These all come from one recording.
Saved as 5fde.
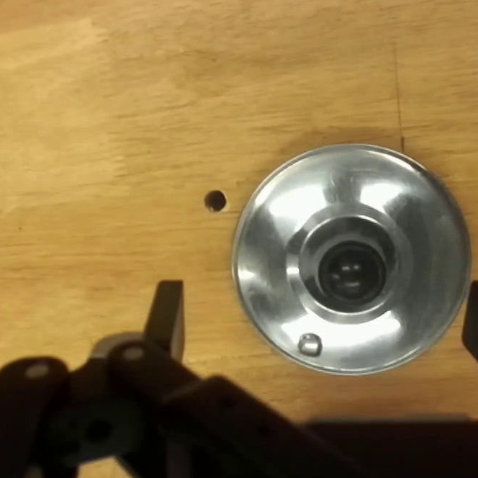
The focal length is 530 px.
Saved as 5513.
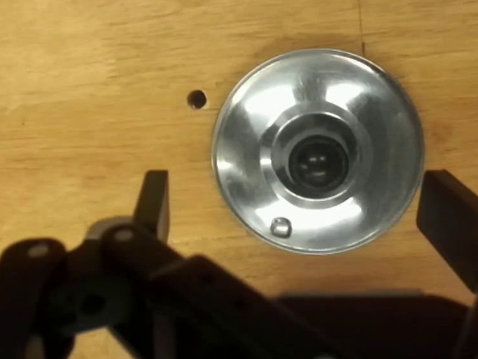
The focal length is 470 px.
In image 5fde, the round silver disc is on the right.
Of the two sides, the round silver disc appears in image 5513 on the right.
